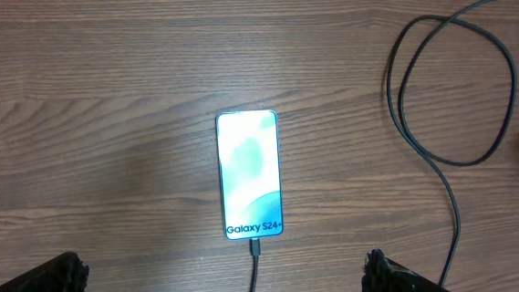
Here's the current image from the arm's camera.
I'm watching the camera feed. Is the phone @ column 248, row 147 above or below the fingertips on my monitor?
Above.
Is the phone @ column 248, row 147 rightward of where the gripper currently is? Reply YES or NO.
YES.
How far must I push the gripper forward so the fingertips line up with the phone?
About 10.6 inches.
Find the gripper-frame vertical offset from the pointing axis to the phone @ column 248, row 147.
Down: 2.8 inches.
